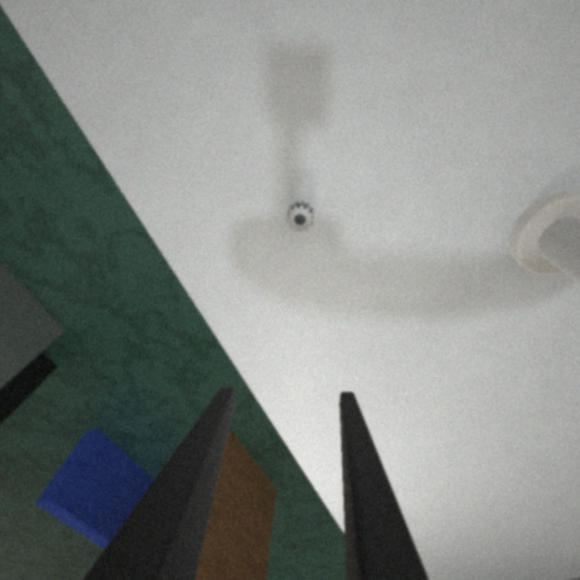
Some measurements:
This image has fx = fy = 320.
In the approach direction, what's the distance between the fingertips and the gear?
approx. 24.4 cm
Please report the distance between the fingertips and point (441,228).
approx. 29.8 cm
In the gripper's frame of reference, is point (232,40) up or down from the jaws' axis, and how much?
up by 15.4 cm
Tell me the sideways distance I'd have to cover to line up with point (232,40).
left by 6.5 cm
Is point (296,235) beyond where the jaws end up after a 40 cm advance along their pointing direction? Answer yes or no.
no
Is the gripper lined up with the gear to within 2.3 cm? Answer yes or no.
yes
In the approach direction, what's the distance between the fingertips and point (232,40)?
approx. 25.6 cm
